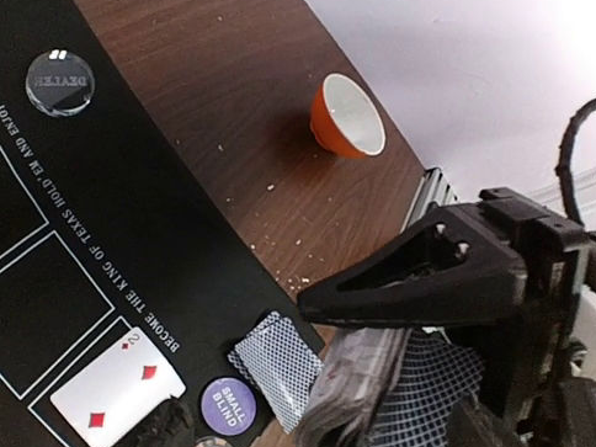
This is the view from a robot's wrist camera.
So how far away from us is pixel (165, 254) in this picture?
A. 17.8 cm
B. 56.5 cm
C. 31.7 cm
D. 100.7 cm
C
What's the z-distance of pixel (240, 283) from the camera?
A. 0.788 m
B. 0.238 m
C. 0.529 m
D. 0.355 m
D
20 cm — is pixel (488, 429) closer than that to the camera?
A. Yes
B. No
A
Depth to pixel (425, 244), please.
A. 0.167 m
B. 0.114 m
A
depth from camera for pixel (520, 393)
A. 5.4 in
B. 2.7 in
A
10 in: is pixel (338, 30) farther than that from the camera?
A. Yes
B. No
A
